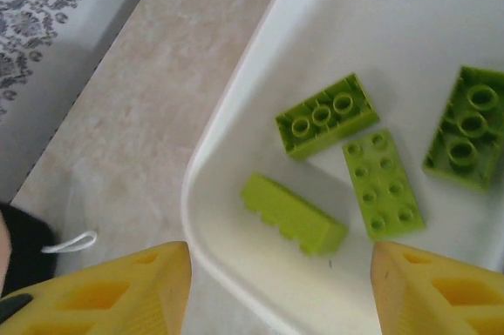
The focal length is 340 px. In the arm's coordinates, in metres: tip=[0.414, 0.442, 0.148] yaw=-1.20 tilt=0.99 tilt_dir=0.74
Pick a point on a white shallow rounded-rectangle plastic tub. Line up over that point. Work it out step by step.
White shallow rounded-rectangle plastic tub: at (392, 30)
Spot straight below the gripper: (388, 276)
Error right in the image ≈ 0.027 m
Error up in the image ≈ 0.162 m
Image right, in the arm's axes = (cos(yaw), sin(yaw)) = (cos(-1.20), sin(-1.20)) = (0.362, -0.932)
Image up, in the arm's axes = (-sin(yaw), cos(yaw)) = (0.932, 0.362)
Move = error right × image right + error up × image up = 0.027 × (0.362, -0.932) + 0.162 × (0.932, 0.362) = (0.161, 0.033) m
Target = tip + move = (0.414, 0.442) + (0.161, 0.033) = (0.575, 0.475) m
Length of the move = √(0.161² + 0.033²) = 0.164 m
Lined up already (within 0.02 m)? 0.164 ≥ 0.02, so no
